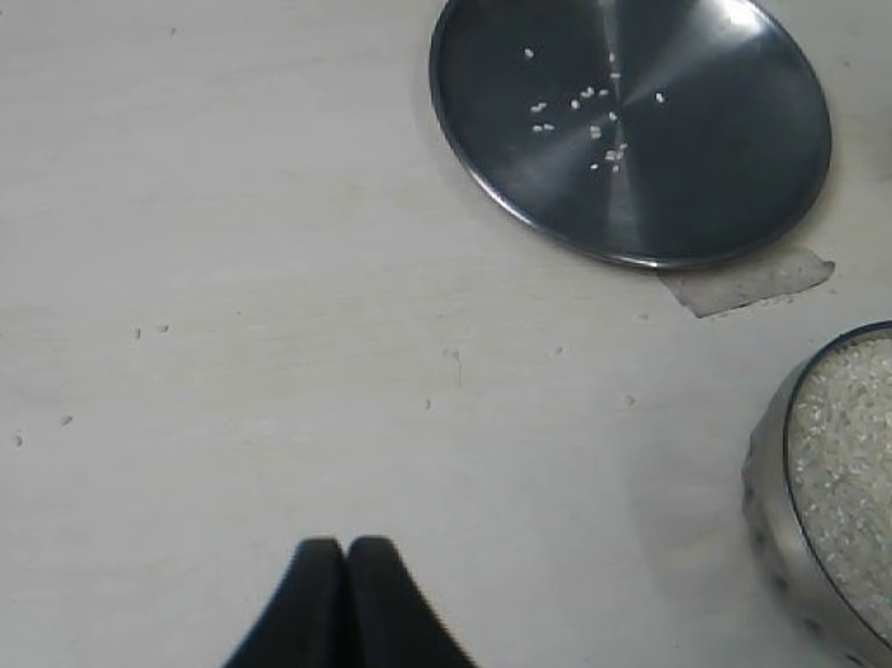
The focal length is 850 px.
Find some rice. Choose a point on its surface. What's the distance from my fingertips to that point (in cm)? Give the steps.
Where the fingertips would meet: pixel (346, 604), depth ≈ 12.0 cm
Rice: pixel (840, 423), depth ≈ 32.1 cm
Forward = object depth - fingertip depth = 32.1 - 12.0 = 20.1 cm
Right of the fingertips ≈ 18.7 cm
Down from the fingertips ≈ -1.5 cm
Straight-line distance = sqrt(forward^2 + right^2 + down^2) = sqrt(20.1^2 + 18.7^2 + (-1.5)^2) = 27.5 cm
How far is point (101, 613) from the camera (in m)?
0.31
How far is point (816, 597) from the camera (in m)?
0.29
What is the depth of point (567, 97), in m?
0.44
